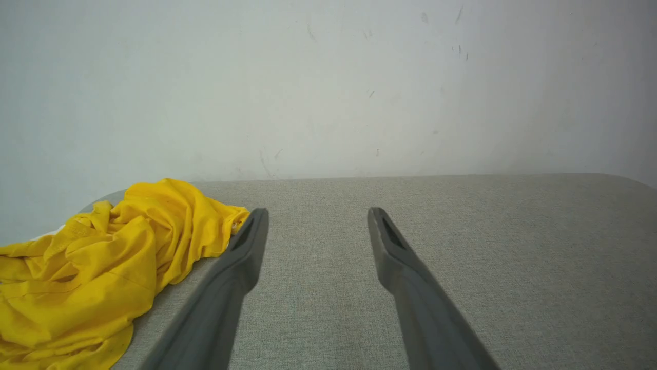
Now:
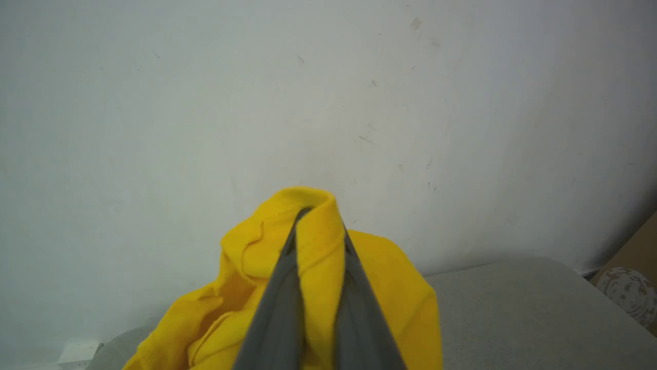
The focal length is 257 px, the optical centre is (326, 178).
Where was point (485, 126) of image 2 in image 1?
out of view
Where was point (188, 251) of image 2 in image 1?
[197, 128]
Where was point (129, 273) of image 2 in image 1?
[144, 152]
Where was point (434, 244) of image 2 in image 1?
[463, 151]
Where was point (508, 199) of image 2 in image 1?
[554, 94]
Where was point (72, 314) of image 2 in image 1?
[95, 199]
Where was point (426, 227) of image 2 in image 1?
[452, 123]
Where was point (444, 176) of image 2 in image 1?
[470, 48]
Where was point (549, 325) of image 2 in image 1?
[609, 211]
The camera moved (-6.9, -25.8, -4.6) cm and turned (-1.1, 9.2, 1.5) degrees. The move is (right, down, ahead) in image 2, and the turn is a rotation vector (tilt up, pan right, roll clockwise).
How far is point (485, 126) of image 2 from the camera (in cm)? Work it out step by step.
In image 1: out of view, so can't triangulate
Estimated depth ≈ 51.2 cm
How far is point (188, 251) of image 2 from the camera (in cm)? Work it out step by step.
In image 1: (197, 128)
Lens distortion: small
With the camera's turn undone = (197, 128) rotated by (1.1, -9.2, -1.5) degrees = (138, 122)
Shift in y = 122 − 251 = -129 px
Pixels from centre = 122 − 178 = -56 px
Depth = (focal length × move down − pixels from centre × move ahead) ÷ shift = (257 × (-25.8) − (-56) × (-4.6)) ÷ (-129) = (-6630.6 − 257.6) ÷ (-129) = -6888.2 ÷ (-129) = 53.4 cm
